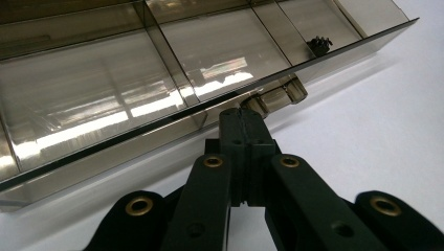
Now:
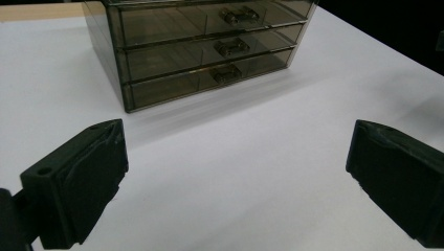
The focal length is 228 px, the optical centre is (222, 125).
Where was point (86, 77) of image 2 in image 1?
out of view
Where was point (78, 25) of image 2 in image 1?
out of view
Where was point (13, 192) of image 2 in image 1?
out of view
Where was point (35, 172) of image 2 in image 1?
on the gripper
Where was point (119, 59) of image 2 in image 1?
out of view
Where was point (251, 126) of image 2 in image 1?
hidden
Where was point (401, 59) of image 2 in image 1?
out of view
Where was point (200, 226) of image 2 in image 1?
out of view
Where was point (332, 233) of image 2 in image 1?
out of view
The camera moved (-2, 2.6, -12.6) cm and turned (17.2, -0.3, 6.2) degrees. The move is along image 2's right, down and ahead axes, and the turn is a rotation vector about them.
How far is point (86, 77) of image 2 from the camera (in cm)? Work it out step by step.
Match in image 1: out of view, so can't triangulate
Estimated depth ≈ 24.8 cm
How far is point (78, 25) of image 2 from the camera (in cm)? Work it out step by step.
Match in image 1: out of view, so can't triangulate
Estimated depth ≈ 31.3 cm
